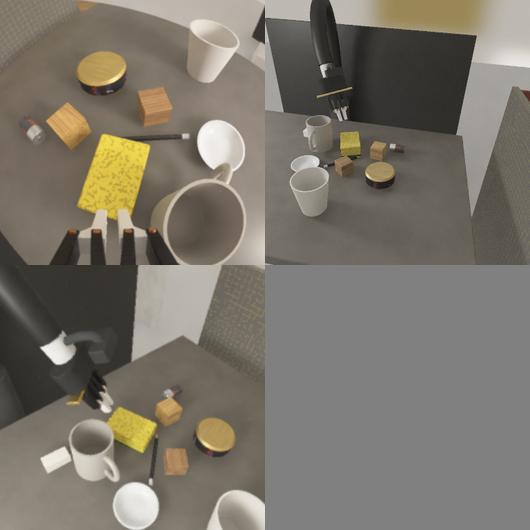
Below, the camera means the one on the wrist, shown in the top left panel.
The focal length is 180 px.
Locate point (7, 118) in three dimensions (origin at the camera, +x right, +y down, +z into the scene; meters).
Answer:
(-0.238, -0.032, 0.281)

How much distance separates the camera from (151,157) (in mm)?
248

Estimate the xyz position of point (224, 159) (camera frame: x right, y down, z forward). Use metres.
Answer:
(0.138, 0.038, 0.241)

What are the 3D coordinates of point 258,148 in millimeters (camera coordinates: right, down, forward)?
(217, 22, 253)

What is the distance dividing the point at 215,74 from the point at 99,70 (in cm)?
20.1

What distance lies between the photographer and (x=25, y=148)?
0.25 metres

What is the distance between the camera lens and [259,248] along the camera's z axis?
18.3cm

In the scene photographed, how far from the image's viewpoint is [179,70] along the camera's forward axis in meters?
0.32

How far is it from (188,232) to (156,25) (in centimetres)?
44.3

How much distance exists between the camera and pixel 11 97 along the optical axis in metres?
0.30

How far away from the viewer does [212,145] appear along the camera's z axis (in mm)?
251

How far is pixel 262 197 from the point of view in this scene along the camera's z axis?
0.22 metres

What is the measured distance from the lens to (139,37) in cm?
36.8

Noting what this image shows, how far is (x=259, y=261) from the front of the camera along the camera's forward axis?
17.3 cm

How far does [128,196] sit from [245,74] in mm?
351
